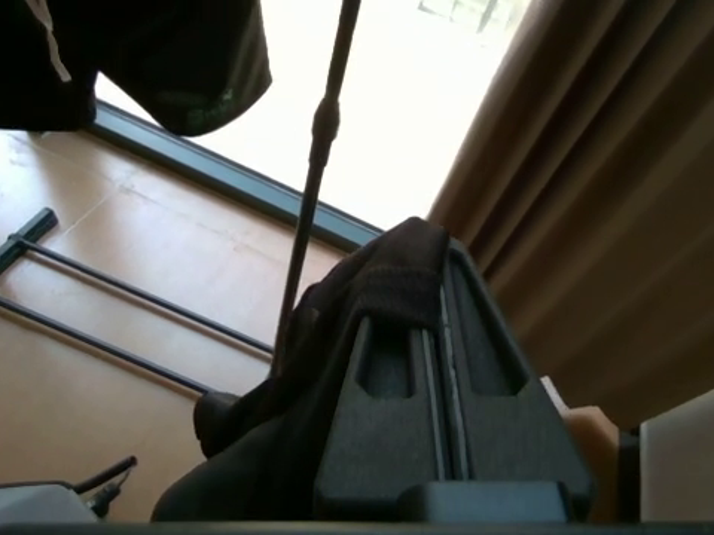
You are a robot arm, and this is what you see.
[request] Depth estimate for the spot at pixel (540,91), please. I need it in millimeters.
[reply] 764 mm.
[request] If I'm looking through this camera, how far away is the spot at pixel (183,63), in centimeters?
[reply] 71.0 cm.
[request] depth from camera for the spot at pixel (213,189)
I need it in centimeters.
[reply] 156.4 cm.
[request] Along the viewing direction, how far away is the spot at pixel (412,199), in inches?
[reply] 56.5 in.
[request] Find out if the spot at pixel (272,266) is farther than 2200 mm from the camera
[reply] No.
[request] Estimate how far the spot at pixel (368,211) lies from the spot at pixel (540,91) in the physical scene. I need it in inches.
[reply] 32.4 in.
